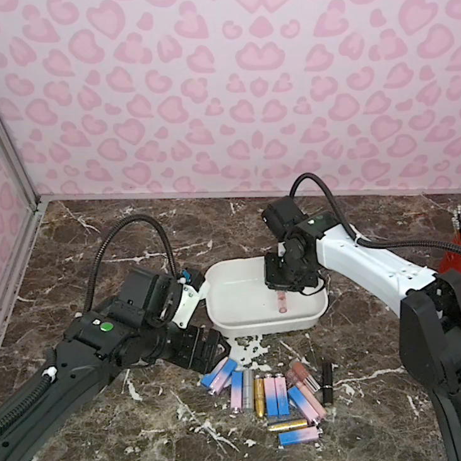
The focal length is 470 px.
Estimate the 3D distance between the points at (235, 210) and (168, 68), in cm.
38.6
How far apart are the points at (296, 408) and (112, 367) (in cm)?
43.9
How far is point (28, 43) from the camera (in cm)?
96.0
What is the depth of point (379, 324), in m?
0.993
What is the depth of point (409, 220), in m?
1.188
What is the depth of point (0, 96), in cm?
104.9
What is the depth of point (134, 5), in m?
0.917
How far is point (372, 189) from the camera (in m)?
1.272
